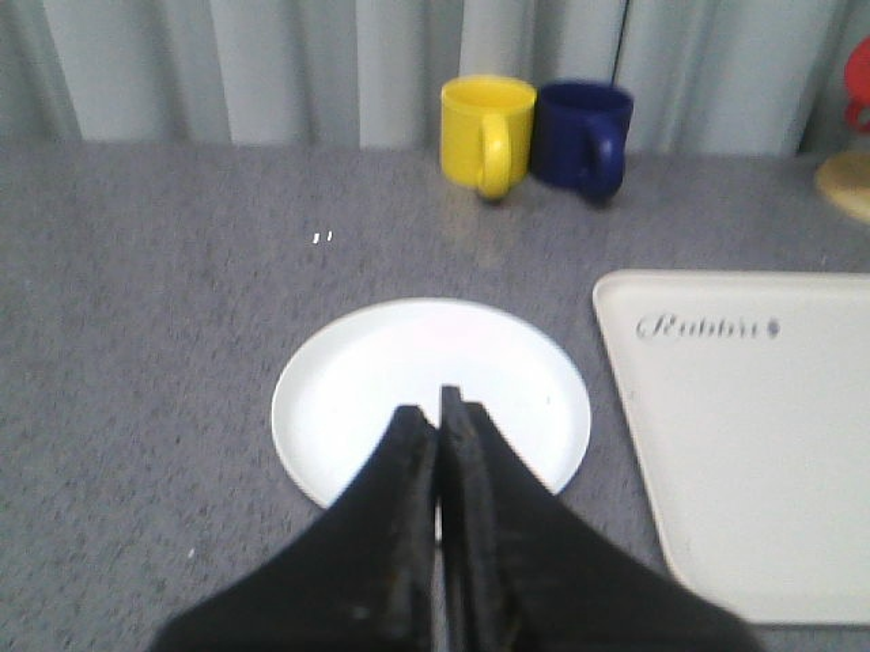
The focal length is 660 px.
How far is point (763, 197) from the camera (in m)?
0.619
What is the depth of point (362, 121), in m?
0.693
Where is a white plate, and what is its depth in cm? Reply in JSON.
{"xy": [385, 356], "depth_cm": 45.0}
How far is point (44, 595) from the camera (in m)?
0.320
